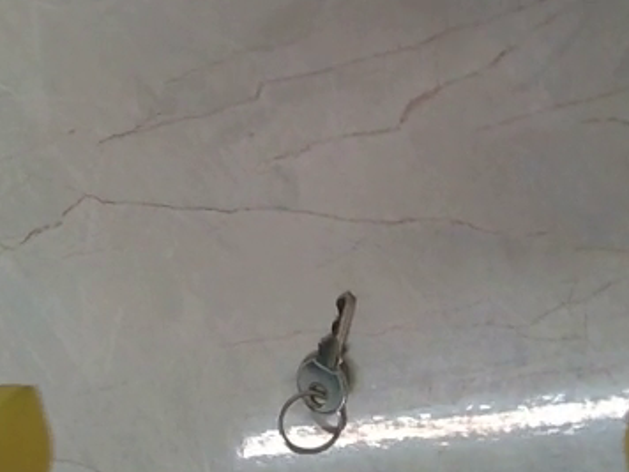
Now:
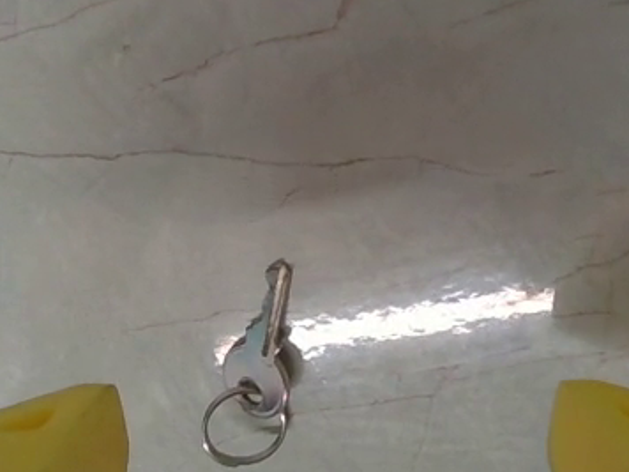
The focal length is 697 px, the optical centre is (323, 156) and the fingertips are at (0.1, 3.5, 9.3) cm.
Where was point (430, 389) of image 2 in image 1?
[453, 397]
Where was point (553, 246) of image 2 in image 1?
[544, 287]
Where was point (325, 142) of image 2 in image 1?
[386, 206]
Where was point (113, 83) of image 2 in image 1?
[239, 159]
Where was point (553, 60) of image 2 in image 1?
[543, 156]
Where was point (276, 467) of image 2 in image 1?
[330, 461]
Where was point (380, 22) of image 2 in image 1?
[429, 125]
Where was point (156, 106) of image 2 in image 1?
[268, 176]
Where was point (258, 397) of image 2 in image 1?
[322, 400]
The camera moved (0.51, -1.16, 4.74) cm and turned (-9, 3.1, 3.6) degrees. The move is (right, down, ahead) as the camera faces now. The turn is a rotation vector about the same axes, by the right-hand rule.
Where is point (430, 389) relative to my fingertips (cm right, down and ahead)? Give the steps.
In image 1: (453, 397)
Lens distortion: small
Without the rotation = (453, 397) rotated by (9, -3.1, -3.6) degrees = (421, 271)
Disparity in y = 271 - 389 = -118 px
Pixels from centre = 271 - 156 = 115 px
Depth = (focal length * move down - pixels from centre * move ahead) / disparity = (697 * (-1.16) - 115 * 4.74) / (-118) = (-808.52 - 545.1) / (-118) = -1353.62 / (-118) = 11.5 cm
Right of the camera = (x - centre x) * depth / focal length = (430 - 323) * 11.5 / 697 = 1.8 cm
Down from the camera = (y - centre y) * depth / focal length = (389 - 156) * 11.5 / 697 = 3.8 cm
From the fingertips = (right, down, depth) - fingertips = (1.8, 3.8, 11.5) - (0.1, 3.5, 9.3) = (1.7, 0.3, 2.2) cm
Between the fingers? no
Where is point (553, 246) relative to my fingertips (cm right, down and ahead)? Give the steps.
In image 1: (544, 287)
Lens distortion: small
Without the rotation = (544, 287) rotated by (9, -3.1, -3.6) degrees = (504, 162)
Disparity in y = 162 - 246 = -84 px
Pixels from centre = 162 - 156 = 6 px
Depth = (focal length * move down - pixels from centre * move ahead) / disparity = (697 * (-1.16) - 6 * 4.74) / (-84) = (-808.52 - 28.44) / (-84) = -836.96 / (-84) = 10.0 cm
Right of the camera = (x - centre x) * depth / focal length = (553 - 323) * 10.0 / 697 = 3.3 cm
Down from the camera = (y - centre y) * depth / focal length = (246 - 156) * 10.0 / 697 = 1.3 cm
From the fingertips = (right, down, depth) - fingertips = (3.3, 1.3, 10.0) - (0.1, 3.5, 9.3) = (3.2, -2.2, 0.7) cm
Between the fingers? no
